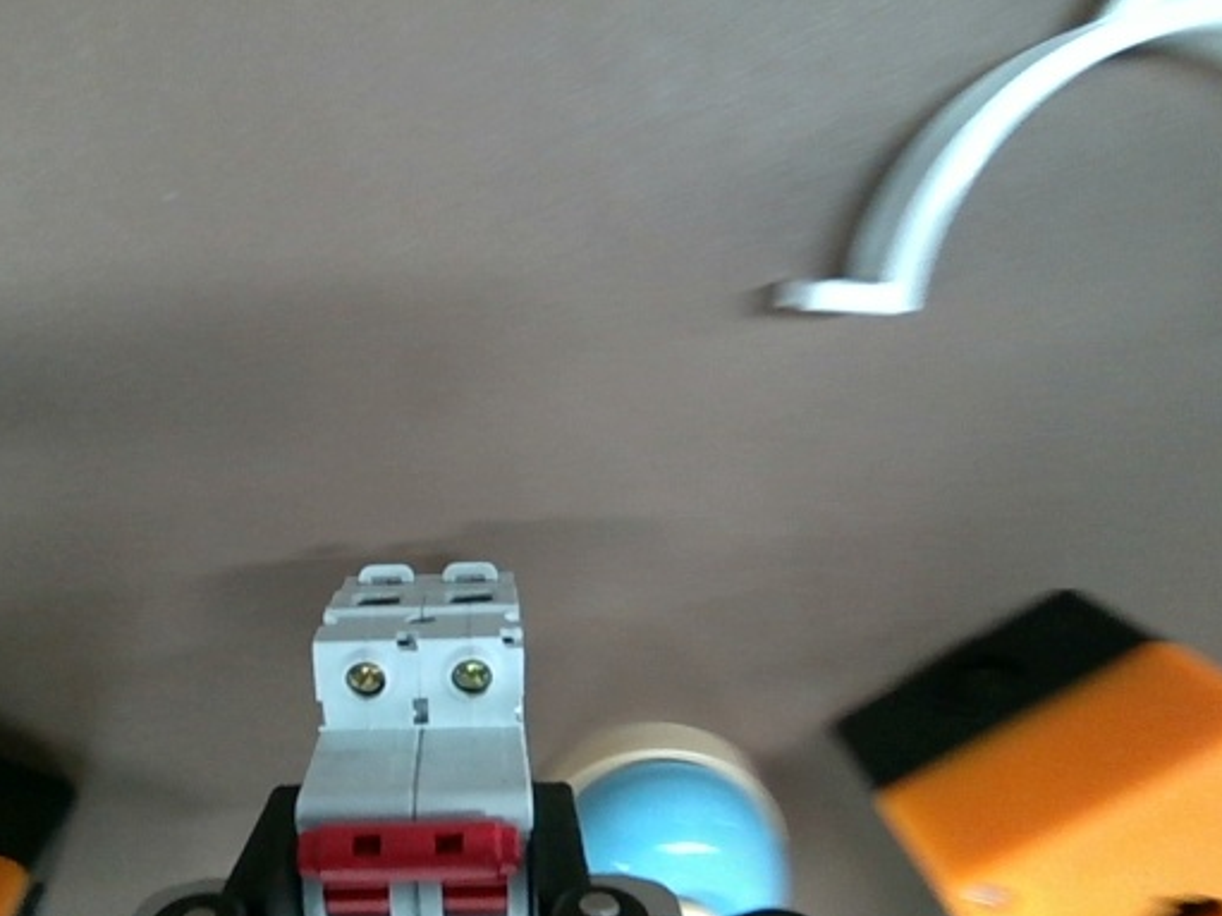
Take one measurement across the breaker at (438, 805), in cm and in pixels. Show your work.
Physical size ≈ 3.5 cm
Endpoints: (295, 808), (531, 804)
Size in pixels = √((531 - 295)² + (808 - 804)²) = 236 px
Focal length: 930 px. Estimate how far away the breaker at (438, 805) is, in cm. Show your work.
Distance = focal length · physical size / size in pixels = 930 · 3.5 / 236 = 13.8 cm
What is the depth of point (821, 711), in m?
0.23
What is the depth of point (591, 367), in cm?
20.8
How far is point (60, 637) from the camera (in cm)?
22.4
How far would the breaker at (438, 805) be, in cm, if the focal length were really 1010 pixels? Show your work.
Distance = focal length · physical size / size in pixels = 1010 · 3.5 / 236 = 15.0 cm
